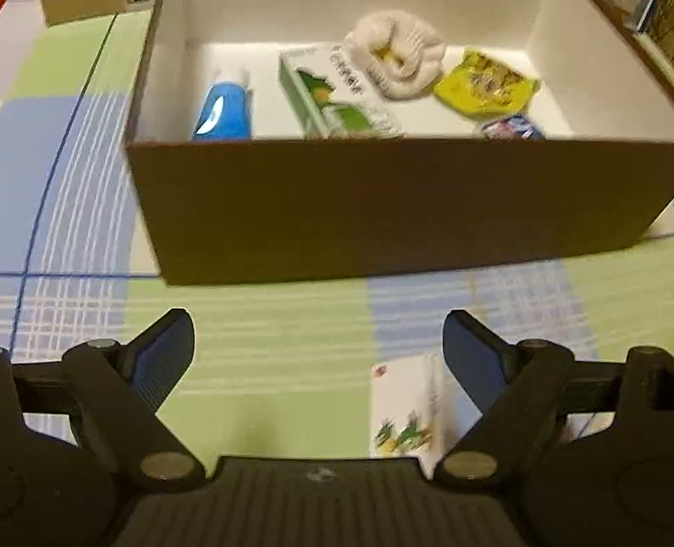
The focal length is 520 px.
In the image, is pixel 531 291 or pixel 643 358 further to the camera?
pixel 531 291

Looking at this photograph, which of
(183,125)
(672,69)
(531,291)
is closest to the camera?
(531,291)

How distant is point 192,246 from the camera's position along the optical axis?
0.269 metres

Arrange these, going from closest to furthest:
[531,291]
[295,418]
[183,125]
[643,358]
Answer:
[643,358] < [295,418] < [531,291] < [183,125]

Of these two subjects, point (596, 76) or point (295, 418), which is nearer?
point (295, 418)

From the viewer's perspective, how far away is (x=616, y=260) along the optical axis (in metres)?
0.353

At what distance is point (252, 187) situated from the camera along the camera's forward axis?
0.766 feet

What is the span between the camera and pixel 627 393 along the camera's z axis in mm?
77

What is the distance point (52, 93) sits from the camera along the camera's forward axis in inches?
14.67

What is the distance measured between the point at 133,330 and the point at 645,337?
0.339m

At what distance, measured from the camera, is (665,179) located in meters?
0.281

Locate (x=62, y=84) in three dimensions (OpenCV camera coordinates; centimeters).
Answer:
(-23.8, -15.7, 37.9)

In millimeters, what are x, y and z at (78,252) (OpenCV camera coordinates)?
(-167, -9, 306)

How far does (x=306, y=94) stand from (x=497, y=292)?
0.193m

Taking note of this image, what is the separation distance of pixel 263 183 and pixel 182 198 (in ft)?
0.131

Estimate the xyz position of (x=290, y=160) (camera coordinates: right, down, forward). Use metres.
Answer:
(-0.020, -0.049, 0.220)

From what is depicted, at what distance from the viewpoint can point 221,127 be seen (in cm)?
34.5

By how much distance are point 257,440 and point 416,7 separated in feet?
1.239

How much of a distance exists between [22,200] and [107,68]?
153mm

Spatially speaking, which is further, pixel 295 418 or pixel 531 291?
pixel 531 291

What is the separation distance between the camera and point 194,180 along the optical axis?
0.732 feet

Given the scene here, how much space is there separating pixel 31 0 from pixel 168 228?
411 mm

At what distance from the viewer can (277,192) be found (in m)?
0.239
